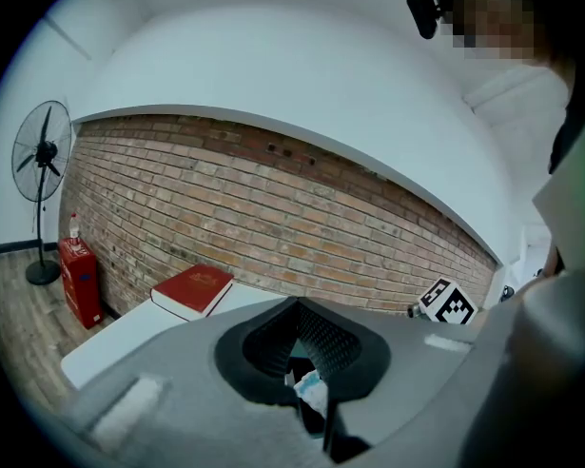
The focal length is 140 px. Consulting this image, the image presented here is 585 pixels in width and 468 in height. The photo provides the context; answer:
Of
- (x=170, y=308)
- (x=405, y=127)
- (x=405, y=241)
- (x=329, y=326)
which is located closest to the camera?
(x=329, y=326)

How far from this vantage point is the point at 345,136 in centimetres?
46.1

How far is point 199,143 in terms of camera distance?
54.3cm

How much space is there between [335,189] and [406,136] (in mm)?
446

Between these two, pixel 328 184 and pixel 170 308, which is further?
pixel 328 184

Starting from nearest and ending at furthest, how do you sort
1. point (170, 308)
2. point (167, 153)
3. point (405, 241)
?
point (170, 308) → point (167, 153) → point (405, 241)

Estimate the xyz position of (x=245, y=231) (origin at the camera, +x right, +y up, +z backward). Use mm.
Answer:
(-200, 10, -599)

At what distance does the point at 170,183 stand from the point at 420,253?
1420mm

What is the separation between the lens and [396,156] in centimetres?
48.6

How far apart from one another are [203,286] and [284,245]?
0.353m

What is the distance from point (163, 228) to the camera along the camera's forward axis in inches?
22.05

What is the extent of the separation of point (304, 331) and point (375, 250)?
705mm

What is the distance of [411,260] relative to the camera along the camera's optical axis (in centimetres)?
69.1

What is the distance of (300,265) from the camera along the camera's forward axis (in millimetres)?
632

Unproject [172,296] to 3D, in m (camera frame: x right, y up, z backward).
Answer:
(-0.323, -0.171, -0.306)

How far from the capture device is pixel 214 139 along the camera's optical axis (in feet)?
1.800

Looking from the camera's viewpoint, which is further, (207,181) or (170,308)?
(207,181)

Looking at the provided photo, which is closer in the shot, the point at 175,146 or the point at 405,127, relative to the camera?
the point at 405,127

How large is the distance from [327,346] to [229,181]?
2.153ft

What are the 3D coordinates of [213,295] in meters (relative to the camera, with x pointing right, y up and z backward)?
(-0.240, -0.188, -0.388)

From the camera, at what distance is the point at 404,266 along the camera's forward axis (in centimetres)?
68.9

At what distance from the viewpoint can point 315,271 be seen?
25.23 inches

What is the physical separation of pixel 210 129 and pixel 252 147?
24.6 cm
